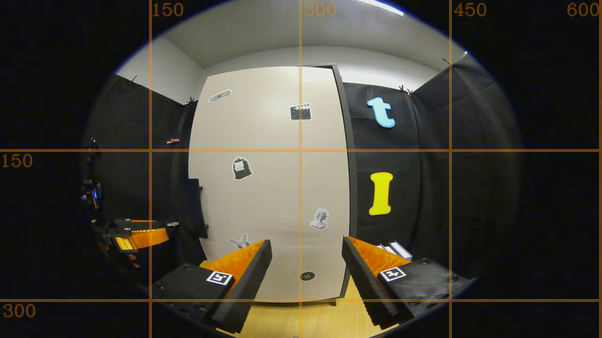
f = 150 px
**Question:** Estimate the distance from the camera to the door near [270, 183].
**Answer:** about 28.7 centimetres

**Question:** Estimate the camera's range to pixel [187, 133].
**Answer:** about 84.4 centimetres

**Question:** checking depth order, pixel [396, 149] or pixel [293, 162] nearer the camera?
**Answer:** pixel [293, 162]

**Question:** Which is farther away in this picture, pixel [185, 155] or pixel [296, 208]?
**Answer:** pixel [185, 155]

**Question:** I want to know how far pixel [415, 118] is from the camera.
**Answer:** about 79.0 centimetres

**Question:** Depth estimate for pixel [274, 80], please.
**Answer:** about 30.0 centimetres

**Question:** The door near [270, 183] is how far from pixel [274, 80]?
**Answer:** about 28.1 centimetres

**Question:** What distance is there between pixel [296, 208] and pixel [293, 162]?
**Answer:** about 10.3 centimetres

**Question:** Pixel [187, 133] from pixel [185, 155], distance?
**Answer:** about 19.5 centimetres

